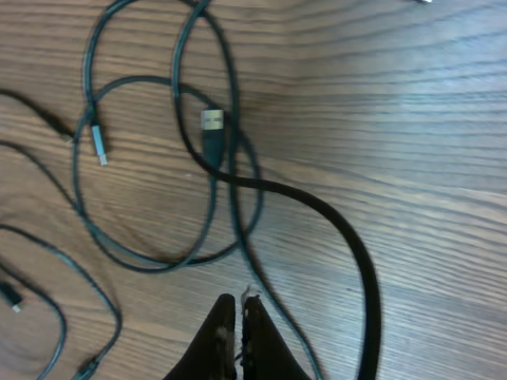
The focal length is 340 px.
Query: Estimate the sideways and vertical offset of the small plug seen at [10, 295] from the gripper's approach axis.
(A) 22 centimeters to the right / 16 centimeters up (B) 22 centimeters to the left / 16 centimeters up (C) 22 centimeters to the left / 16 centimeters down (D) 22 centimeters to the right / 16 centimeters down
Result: (C)
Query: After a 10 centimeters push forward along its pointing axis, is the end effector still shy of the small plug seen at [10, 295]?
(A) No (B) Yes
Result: (B)
